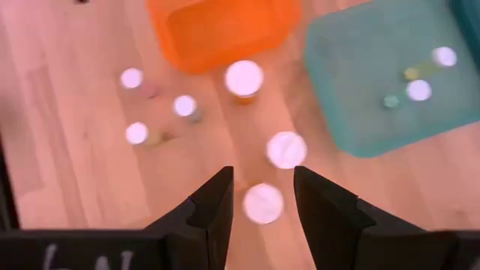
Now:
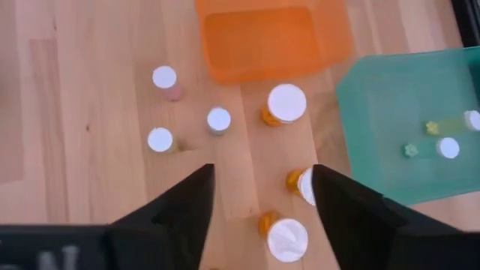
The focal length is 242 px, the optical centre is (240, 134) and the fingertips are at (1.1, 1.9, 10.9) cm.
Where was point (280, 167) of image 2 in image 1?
[258, 140]
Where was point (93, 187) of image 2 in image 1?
[98, 186]
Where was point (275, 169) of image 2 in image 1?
[254, 143]
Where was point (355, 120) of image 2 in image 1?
[322, 82]
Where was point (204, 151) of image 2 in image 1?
[186, 137]
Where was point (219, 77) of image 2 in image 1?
[185, 68]
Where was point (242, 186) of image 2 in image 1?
[226, 163]
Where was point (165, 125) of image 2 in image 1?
[148, 121]
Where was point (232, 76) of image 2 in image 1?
[194, 64]
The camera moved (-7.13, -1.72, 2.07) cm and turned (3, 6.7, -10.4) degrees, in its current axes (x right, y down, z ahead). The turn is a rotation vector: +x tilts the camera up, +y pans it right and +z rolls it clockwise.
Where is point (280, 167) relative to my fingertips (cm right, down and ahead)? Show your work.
Match in image 1: (258, 140)
Lens distortion: small
With the camera's turn undone = (258, 140) rotated by (-3, -6.7, 10.4) degrees = (227, 153)
Disparity in x = 227 - 280 = -53 px
Pixels from centre = 227 - 240 = -13 px
Depth = (focal length * move right - pixels from centre * move ahead) / disparity = (242 * (-7.13) - (-13) * 2.07) / (-53) = (-1725.46 - (-26.91)) / (-53) = -1698.55 / (-53) = 32.0 cm
Right of the camera = (x - centre x) * depth / focal length = (280 - 240) * 32.0 / 242 = 5.3 cm
Down from the camera = (y - centre y) * depth / focal length = (167 - 134) * 32.0 / 242 = 4.4 cm
From the fingertips = (right, down, depth) - fingertips = (5.3, 4.4, 32.0) - (1.1, 1.9, 10.9) = (4.2, 2.5, 21.1) cm
Is that point where the fingertips would close? no
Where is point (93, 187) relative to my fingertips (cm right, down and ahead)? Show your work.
Match in image 1: (98, 186)
Lens distortion: small
With the camera's turn undone = (98, 186) rotated by (-3, -6.7, 10.4) degrees = (46, 172)
Disparity in x = 46 - 93 = -47 px
Pixels from centre = 46 - 240 = -194 px
Depth = (focal length * move right - pixels from centre * move ahead) / disparity = (242 * (-7.13) - (-194) * 2.07) / (-47) = (-1725.46 - (-401.58)) / (-47) = -1323.88 / (-47) = 28.2 cm
Right of the camera ~ -17.3 cm
Down from the camera ~ 6.2 cm
From the fingertips = (right, down, depth) - fingertips = (-17.3, 6.2, 28.2) - (1.1, 1.9, 10.9) = (-18.4, 4.3, 17.3) cm
Is that point where the fingertips would close? no
